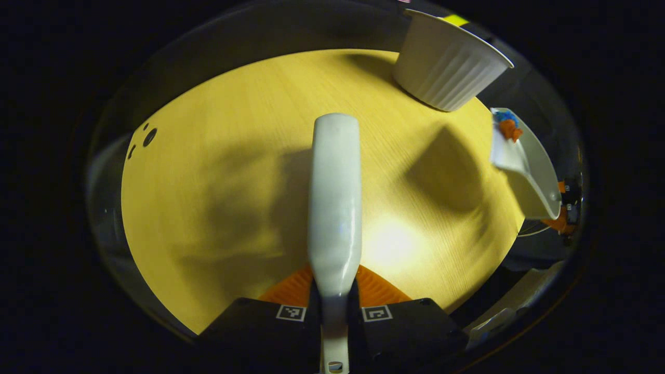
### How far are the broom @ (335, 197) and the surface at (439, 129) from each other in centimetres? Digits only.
22.7

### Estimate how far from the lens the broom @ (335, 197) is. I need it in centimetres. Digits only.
10.2

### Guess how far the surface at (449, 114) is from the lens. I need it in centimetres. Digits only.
22.2

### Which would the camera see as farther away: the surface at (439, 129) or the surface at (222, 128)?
surface at (439, 129)

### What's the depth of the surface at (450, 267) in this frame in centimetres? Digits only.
15.6

